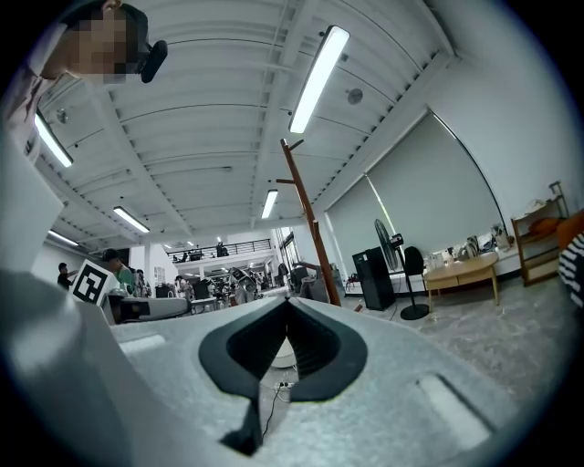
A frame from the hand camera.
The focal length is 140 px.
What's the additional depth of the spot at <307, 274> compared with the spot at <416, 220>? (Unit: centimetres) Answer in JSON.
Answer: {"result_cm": 275}
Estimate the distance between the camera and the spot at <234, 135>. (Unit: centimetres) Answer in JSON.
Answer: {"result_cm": 161}
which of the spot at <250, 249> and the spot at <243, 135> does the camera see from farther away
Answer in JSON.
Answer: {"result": "spot at <250, 249>"}
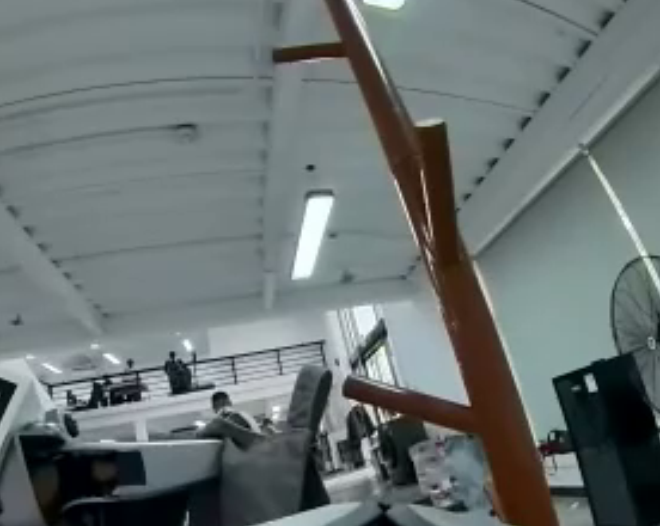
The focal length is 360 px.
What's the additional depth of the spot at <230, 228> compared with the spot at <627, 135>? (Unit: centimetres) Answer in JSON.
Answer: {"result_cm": 111}
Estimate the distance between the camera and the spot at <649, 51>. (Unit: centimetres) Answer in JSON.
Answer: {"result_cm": 160}
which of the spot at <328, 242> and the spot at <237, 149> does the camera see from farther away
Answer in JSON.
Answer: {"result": "spot at <328, 242>"}
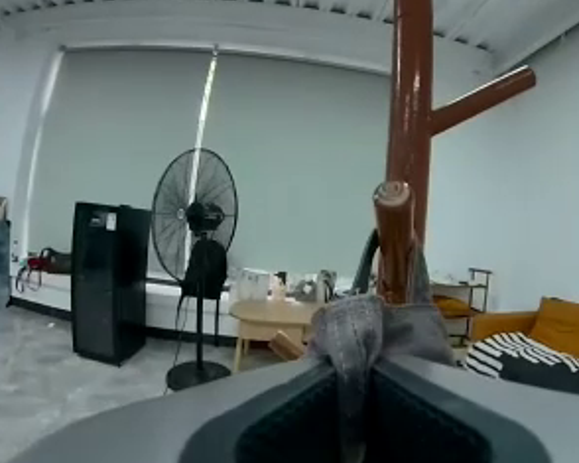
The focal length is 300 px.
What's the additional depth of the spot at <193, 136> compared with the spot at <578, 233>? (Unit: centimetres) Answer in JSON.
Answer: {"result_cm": 107}
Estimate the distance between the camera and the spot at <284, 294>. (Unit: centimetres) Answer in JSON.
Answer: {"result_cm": 247}
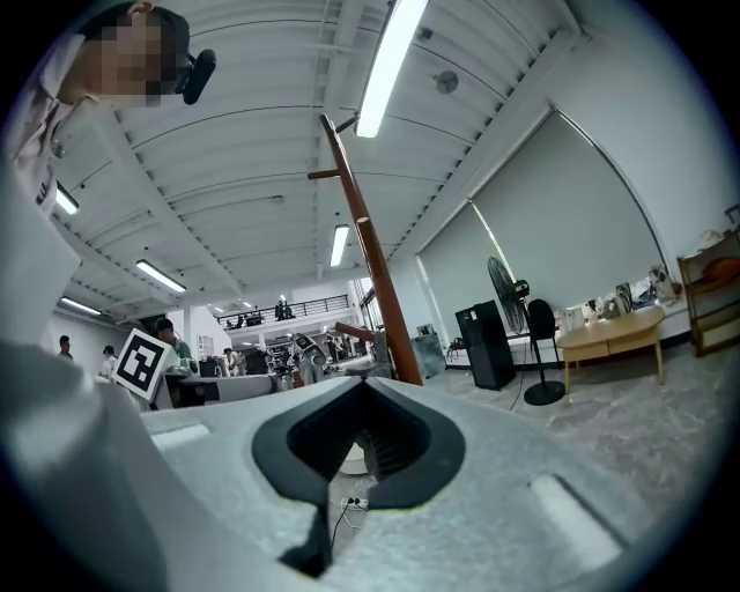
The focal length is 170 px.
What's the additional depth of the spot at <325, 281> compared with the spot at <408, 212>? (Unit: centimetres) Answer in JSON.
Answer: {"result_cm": 118}
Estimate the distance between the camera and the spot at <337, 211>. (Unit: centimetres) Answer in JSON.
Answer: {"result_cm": 243}
